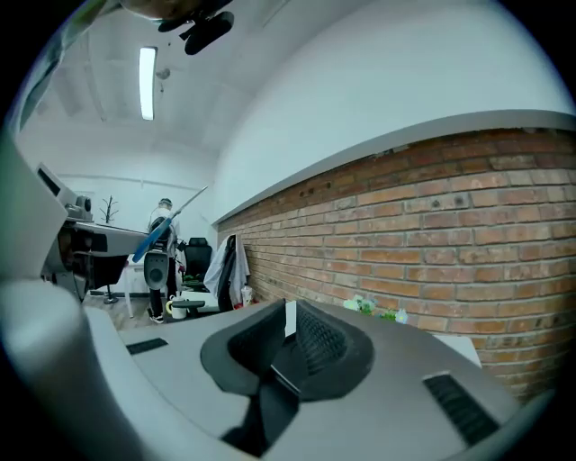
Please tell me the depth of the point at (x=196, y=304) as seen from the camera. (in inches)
32.6in.
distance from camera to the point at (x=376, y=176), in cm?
50.2cm.
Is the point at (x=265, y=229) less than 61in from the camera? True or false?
True.
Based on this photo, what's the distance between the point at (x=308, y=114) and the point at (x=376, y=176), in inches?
20.0in.
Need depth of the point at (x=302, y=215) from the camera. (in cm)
82.5cm.
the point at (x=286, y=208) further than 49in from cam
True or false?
False.
